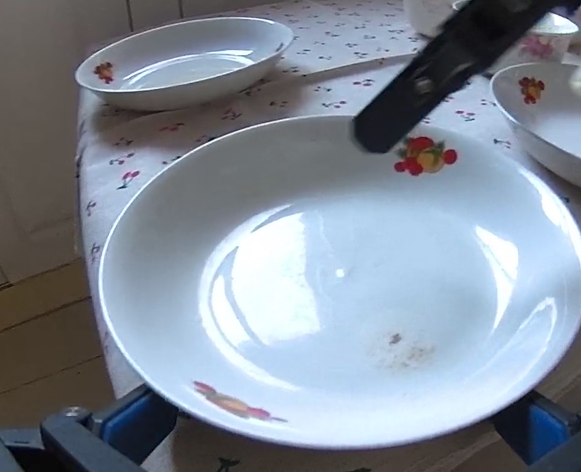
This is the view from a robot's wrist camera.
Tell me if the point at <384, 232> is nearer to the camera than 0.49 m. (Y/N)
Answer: Y
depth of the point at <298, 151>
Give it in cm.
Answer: 24.1 cm
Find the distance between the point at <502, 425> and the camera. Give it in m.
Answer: 0.115 m
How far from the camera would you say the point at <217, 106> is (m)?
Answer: 0.346 m
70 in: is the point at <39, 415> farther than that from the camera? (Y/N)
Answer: N
